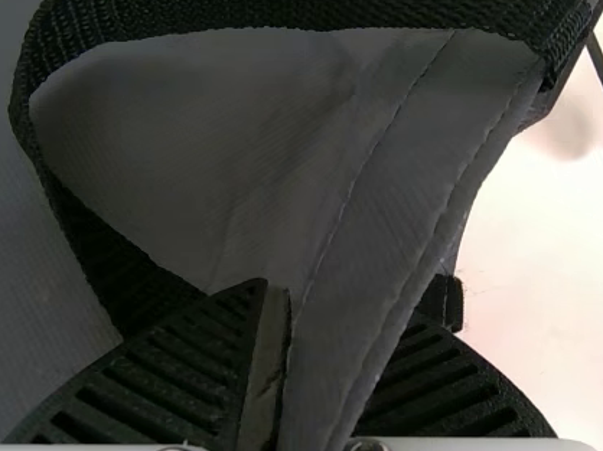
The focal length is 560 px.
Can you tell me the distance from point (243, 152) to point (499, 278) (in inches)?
9.10

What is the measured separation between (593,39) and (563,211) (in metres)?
0.176

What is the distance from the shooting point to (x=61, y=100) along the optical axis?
234 millimetres

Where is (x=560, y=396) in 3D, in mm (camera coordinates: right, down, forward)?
(180, 119, 374)

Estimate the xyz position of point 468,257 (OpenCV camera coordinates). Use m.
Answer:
(0.114, 0.022, 0.378)

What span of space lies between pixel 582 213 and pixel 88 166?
36.2cm

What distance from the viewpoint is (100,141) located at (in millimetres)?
232

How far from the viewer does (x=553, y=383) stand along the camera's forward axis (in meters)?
0.375

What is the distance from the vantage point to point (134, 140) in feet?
0.747

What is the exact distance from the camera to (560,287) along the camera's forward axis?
400mm

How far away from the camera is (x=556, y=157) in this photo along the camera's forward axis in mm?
432

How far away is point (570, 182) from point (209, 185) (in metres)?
0.320

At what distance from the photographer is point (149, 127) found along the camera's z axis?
22.6cm

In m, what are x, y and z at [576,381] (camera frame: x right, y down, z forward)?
(0.195, 0.111, 0.382)

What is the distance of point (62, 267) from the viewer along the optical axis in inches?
8.07

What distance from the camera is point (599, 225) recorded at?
1.407 feet
